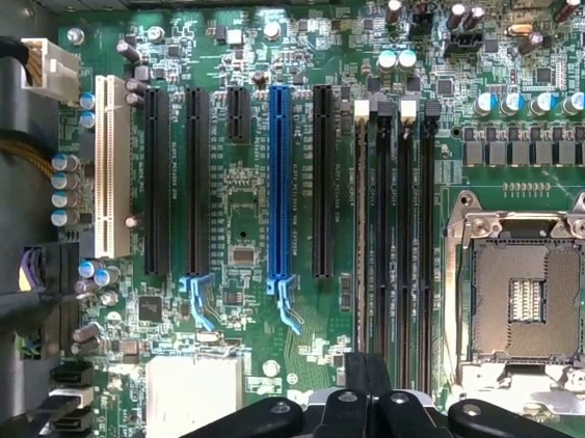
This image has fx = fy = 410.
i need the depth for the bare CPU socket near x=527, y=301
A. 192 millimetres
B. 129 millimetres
A.
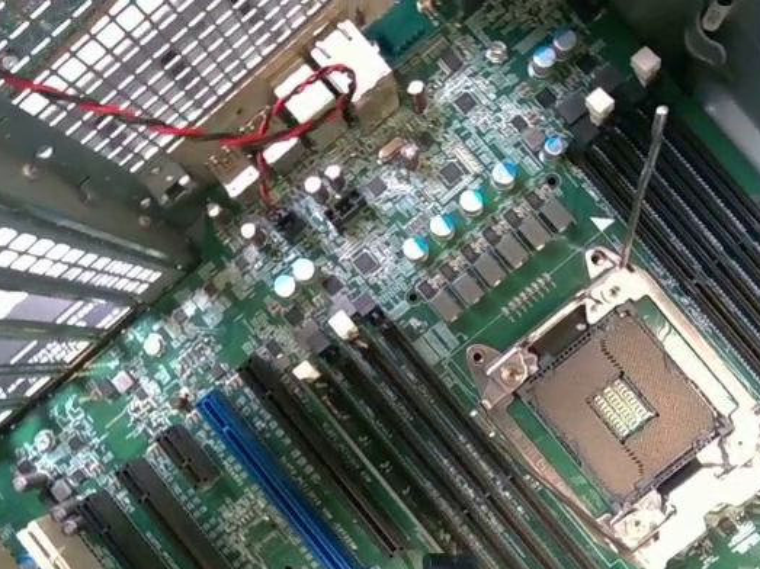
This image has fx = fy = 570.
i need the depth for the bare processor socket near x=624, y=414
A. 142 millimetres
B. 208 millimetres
B.
